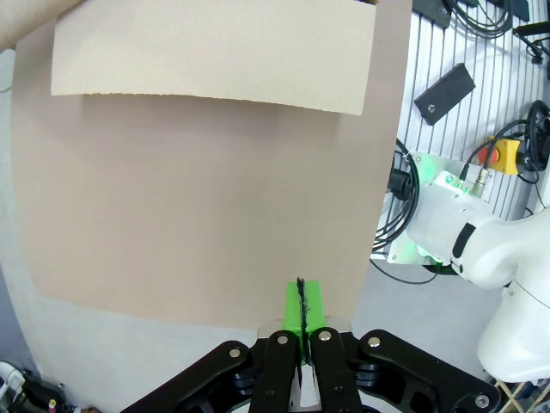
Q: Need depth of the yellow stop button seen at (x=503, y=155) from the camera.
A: It's about 20.3 in away.
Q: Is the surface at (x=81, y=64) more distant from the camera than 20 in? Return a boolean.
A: false
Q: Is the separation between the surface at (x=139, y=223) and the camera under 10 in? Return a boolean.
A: false
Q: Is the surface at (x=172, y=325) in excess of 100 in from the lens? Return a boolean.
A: false
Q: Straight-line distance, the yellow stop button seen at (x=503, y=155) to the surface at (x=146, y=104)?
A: Around 26.0 in.
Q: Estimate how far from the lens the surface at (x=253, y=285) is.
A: That's 18.3 in.
